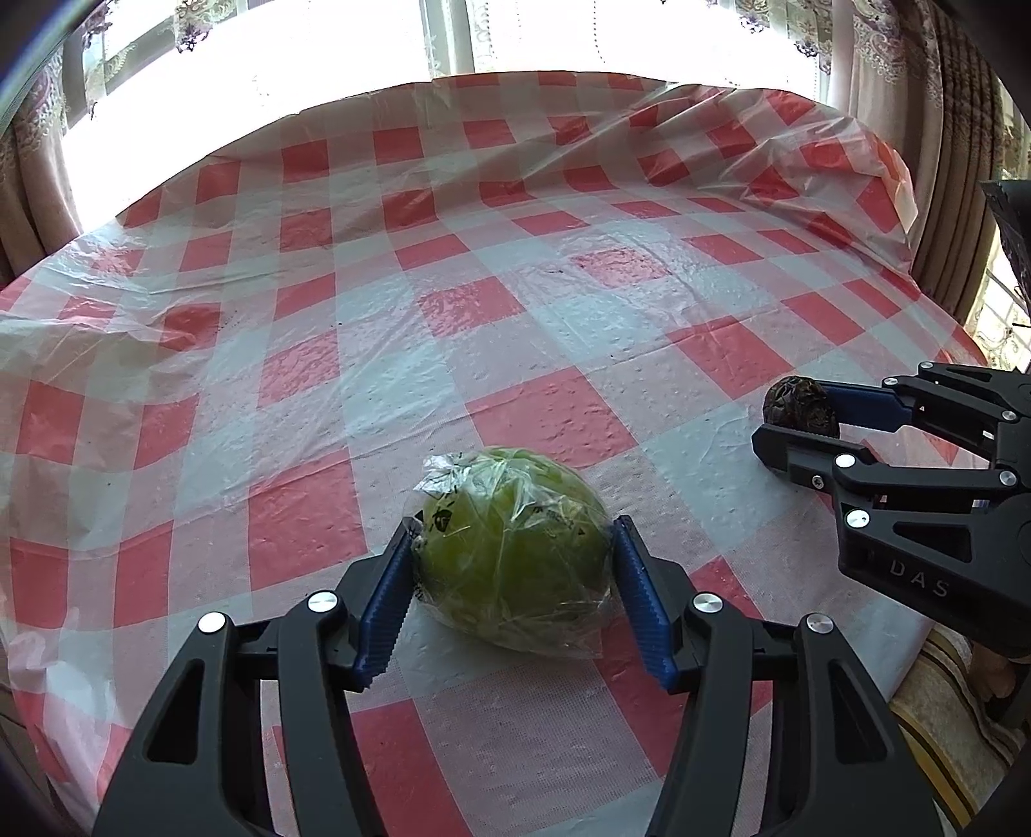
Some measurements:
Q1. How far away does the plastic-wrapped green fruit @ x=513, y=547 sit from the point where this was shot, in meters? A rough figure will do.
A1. 0.09m

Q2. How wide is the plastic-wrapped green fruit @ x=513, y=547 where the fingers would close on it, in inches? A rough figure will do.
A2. 2in

